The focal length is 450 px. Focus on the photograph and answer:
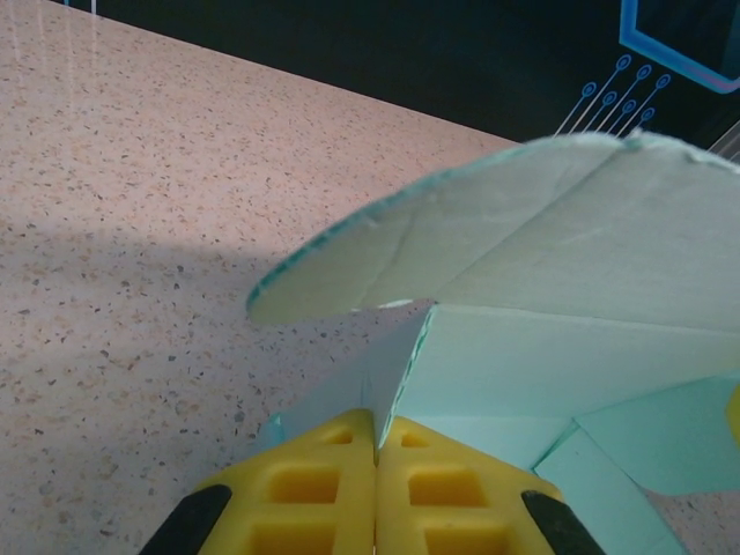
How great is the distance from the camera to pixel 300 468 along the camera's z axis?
7.1cm

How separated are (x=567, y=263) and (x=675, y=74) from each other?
622 mm

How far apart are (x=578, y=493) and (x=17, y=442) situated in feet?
0.740

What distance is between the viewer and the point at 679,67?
20.89 inches

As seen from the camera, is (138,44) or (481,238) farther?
(138,44)

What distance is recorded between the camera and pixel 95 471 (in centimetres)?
15.5

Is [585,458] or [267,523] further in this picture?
[585,458]

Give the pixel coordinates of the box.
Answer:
[555,359]

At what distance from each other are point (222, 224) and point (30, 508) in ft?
0.519

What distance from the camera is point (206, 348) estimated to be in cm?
20.4

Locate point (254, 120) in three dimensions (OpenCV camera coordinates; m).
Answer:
(-0.089, -0.121, 0.349)

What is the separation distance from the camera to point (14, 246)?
0.198m

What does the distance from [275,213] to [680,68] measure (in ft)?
1.768

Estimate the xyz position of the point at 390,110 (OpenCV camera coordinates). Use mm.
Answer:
(21, -173, 466)

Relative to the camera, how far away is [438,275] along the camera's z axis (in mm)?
72

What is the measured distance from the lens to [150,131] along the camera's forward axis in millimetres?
290

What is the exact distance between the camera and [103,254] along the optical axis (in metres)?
0.214

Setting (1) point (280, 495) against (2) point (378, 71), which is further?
(2) point (378, 71)
